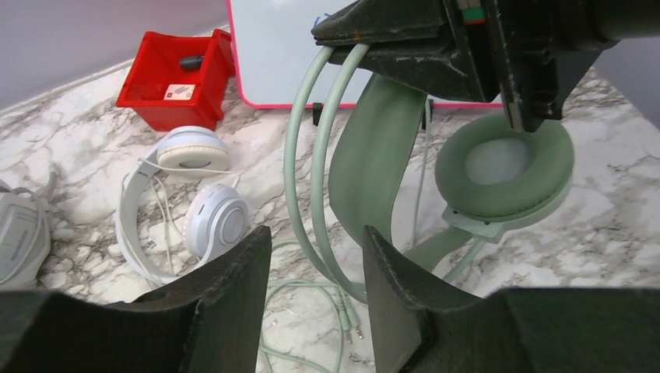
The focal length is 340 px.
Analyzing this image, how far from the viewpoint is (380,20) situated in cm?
12.8

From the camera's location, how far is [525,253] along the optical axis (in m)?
0.396

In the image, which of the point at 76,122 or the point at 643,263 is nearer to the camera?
the point at 643,263

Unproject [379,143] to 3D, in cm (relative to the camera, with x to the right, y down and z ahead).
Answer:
(2.4, -2.5, 17.7)

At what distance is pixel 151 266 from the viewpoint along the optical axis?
42.1cm

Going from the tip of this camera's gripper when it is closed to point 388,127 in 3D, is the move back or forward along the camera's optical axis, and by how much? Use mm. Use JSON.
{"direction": "forward", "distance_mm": 26}

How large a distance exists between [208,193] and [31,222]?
9.60 inches

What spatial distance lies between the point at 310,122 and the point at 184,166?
18.7 cm

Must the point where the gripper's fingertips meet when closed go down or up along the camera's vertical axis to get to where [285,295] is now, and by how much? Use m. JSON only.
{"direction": "down", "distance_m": 0.109}

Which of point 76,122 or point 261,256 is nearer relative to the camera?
point 261,256

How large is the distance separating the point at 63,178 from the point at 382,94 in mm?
559

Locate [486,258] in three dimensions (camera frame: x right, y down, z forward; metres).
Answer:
(0.183, 0.081, 0.399)

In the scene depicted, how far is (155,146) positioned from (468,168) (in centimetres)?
39.7

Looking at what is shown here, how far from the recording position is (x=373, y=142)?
7.03 inches

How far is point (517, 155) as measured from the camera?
24.6 centimetres

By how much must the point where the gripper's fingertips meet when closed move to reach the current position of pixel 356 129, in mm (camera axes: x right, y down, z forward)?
(20, -52, 34)

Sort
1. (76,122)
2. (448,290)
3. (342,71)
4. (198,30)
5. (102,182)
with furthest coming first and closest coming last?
(198,30)
(76,122)
(102,182)
(342,71)
(448,290)

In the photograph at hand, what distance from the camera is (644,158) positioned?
42.5 centimetres

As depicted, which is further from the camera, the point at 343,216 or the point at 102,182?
the point at 102,182

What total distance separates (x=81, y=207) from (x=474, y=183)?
1.745ft

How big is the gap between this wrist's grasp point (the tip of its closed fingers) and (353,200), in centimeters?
4.6

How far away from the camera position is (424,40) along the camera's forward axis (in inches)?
4.99

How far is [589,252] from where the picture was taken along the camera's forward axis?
1.275 feet

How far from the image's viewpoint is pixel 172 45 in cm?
54.9

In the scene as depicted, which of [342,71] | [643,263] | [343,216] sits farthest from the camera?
[643,263]

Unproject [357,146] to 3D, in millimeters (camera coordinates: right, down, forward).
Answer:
(13, -24, 182)

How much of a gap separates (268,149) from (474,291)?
331 mm
